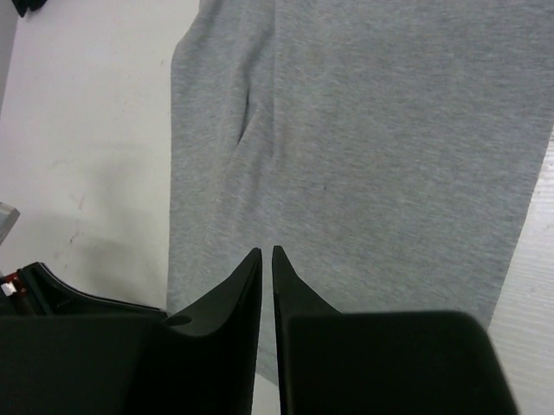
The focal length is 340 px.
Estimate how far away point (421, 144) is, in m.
0.234
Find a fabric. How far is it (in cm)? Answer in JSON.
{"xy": [366, 137], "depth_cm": 25.4}
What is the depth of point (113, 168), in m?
0.402
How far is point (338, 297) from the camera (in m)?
0.251
